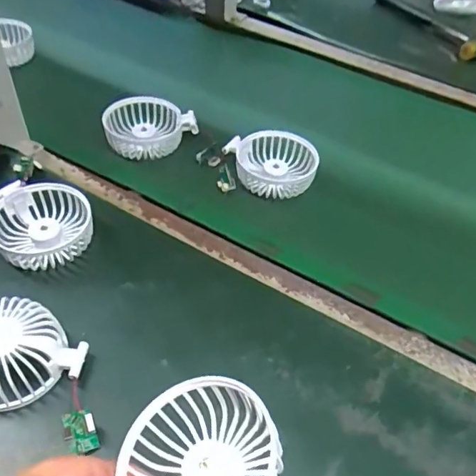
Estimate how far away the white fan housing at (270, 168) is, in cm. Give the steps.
Edge pixels: (223, 152), (318, 153)
True size ≈ 10.7 cm
Size in the image = √((318 − 223)² + (153 − 152)²) = 95 px
Focal length ≈ 500 px
Distance = focal length × true size ÷ size in the image = 500 × 10.7 ÷ 95 = 56.3 cm
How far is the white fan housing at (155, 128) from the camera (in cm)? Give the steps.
Edge pixels: (102, 128), (198, 128)
True size ≈ 11.3 cm
Size in the image = 198 − 102 = 96 px
Distance = focal length × true size ÷ size in the image = 500 × 11.3 ÷ 96 = 58.9 cm
